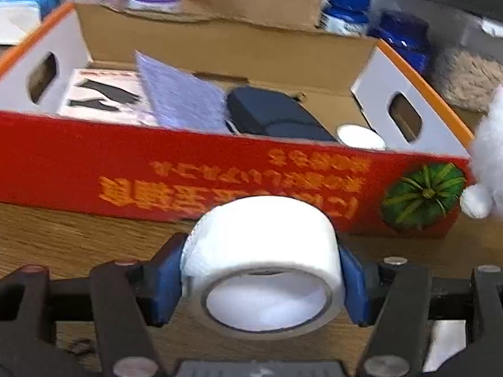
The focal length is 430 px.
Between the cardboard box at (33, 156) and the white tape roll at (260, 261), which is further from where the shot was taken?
The cardboard box.
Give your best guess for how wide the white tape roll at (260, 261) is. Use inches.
1.8 inches.
